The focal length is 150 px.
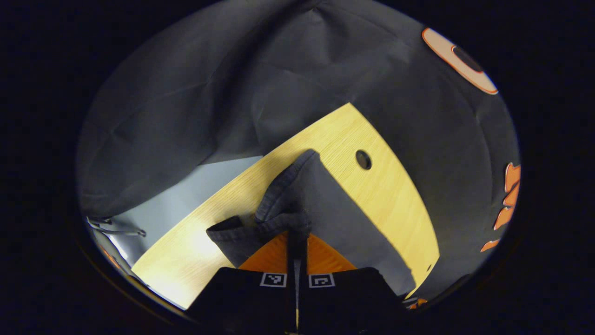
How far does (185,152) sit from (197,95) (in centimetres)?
34.2

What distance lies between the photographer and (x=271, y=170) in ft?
0.790

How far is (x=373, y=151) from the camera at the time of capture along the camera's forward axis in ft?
1.194

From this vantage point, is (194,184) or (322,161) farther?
(194,184)

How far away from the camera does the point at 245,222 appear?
199mm

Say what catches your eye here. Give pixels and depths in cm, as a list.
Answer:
- cuffs (284,219): 15.8 cm
- light wooden table (390,195): 34.9 cm

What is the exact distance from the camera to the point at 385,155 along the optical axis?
38.2 cm

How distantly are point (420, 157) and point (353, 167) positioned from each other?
225 mm

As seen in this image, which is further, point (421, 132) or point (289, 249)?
point (421, 132)

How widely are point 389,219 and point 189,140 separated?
2.404ft

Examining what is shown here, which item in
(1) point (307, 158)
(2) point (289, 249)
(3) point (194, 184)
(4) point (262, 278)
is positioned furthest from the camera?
(3) point (194, 184)

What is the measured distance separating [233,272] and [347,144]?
338 millimetres

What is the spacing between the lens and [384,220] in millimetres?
315

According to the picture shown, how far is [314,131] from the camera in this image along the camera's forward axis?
0.305 metres

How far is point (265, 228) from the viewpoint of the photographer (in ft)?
0.522

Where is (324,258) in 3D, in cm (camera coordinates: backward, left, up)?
(-9.2, -2.1, -7.4)

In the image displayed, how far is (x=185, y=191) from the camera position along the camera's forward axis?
0.797 m

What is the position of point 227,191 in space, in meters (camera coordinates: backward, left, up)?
(-0.203, 0.104, -0.035)
